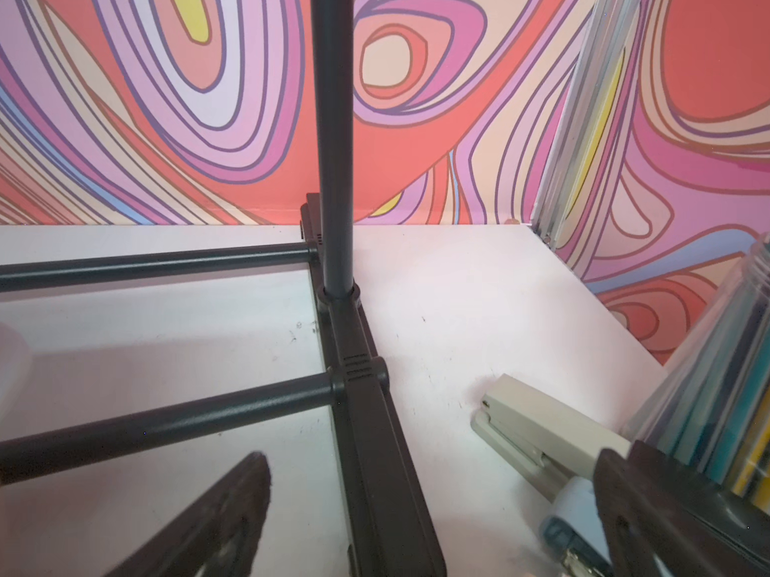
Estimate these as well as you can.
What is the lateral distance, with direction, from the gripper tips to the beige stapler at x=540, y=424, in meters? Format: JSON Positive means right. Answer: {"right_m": 0.060}
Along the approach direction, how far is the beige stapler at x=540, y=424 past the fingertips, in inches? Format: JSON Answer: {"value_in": 2.9}
